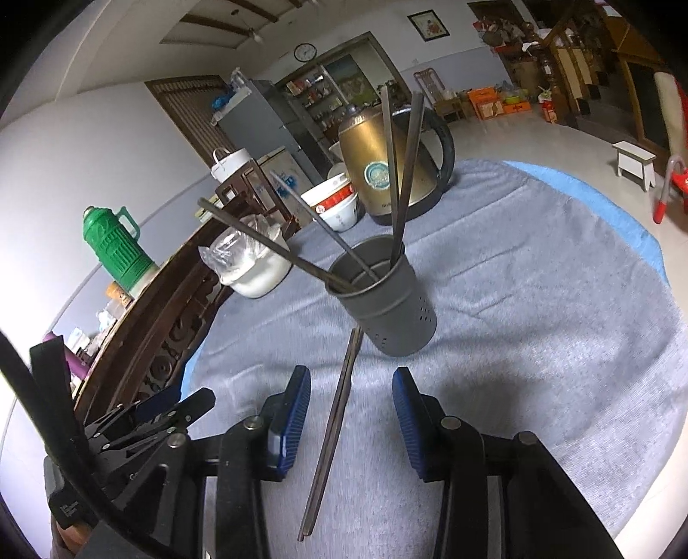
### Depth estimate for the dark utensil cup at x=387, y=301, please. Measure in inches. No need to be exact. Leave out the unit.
8

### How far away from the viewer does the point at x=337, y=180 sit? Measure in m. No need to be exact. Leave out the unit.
0.49

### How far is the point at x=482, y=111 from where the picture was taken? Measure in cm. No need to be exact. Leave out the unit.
265

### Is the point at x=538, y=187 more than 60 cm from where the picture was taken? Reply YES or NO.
NO

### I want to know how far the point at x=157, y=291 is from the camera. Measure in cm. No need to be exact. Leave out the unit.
52

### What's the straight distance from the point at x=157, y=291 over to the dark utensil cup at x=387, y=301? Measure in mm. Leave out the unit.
586

